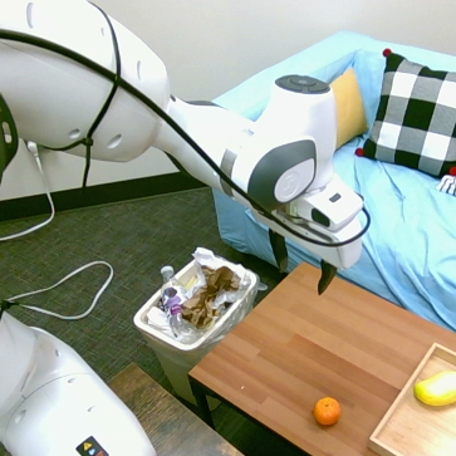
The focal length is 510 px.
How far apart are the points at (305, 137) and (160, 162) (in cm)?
24.2
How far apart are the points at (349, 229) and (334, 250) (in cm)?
4.6
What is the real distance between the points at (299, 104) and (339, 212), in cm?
16.0
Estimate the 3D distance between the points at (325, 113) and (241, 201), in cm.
15.0
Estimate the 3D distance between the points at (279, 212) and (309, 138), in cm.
9.8
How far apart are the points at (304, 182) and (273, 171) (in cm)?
5.4
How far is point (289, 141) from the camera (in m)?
0.604
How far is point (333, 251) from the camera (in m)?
0.761
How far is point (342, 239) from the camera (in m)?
0.720
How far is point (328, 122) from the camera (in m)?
0.634
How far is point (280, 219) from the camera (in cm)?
80.0
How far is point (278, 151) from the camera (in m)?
0.595
